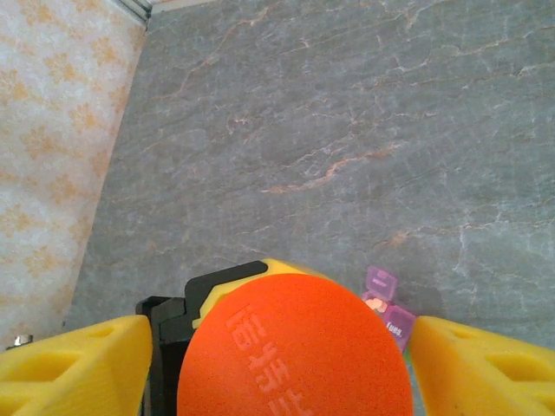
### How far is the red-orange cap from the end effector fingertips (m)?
I'd put it at 0.023 m.

